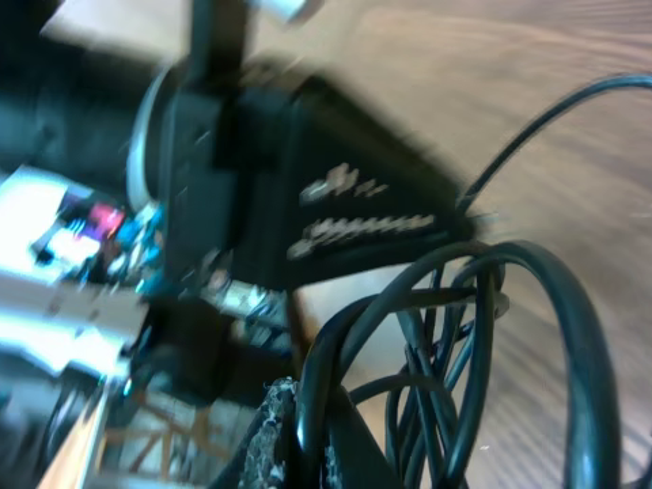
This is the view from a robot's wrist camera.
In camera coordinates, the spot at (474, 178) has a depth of 35.6 cm.
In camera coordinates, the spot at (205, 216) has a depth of 12.9 cm.
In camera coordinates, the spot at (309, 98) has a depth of 12.5 cm.
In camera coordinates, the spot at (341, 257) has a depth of 15.0 cm.
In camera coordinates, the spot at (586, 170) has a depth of 27.2 cm.
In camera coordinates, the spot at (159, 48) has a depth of 76.5 cm.
